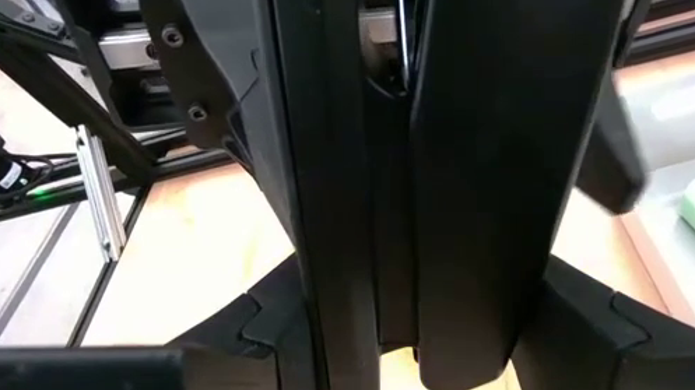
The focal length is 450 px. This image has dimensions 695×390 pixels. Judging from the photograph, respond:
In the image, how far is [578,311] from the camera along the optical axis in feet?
0.220

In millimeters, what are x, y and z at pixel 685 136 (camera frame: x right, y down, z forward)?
(243, -42, 311)

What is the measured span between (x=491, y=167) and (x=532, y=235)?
0.049 ft

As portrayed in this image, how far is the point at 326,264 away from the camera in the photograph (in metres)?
0.069

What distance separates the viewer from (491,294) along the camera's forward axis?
0.246 ft

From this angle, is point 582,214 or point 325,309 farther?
point 582,214

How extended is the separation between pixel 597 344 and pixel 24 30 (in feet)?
1.367

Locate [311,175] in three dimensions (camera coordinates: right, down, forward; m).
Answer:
(-0.005, -0.003, 0.062)

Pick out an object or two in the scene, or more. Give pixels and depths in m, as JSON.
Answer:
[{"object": "black stapler", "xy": [421, 132], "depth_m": 0.059}]

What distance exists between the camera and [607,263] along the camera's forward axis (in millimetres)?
286

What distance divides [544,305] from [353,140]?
4.5 centimetres

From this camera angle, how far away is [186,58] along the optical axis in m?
0.129

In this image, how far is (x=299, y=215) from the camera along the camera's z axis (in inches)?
2.57

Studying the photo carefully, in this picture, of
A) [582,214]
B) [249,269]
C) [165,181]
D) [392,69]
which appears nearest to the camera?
[392,69]

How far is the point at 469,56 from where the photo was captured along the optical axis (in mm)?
53

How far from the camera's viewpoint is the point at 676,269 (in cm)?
26.6

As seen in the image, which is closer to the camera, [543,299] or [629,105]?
[543,299]
